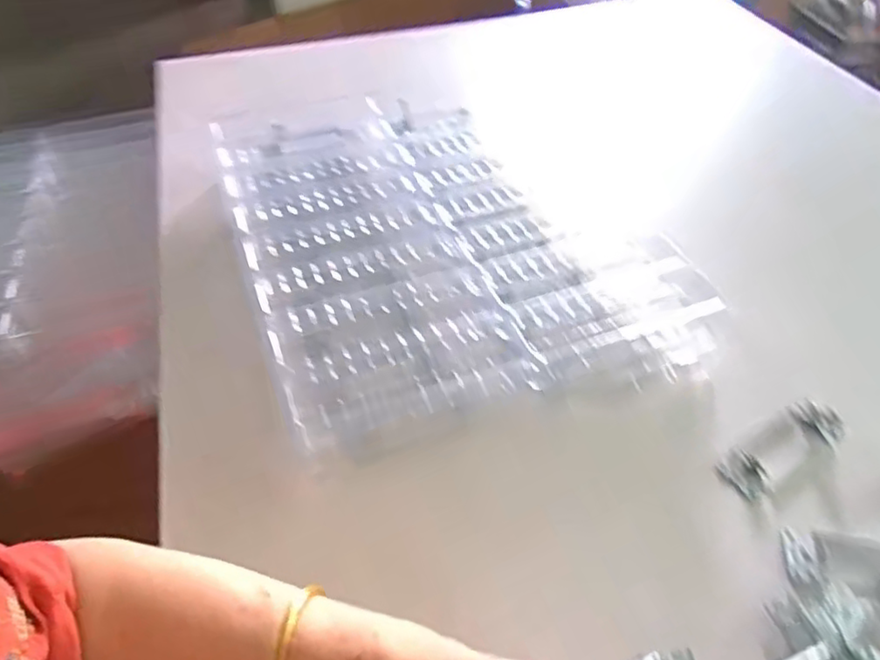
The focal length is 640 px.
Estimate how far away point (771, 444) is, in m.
0.448
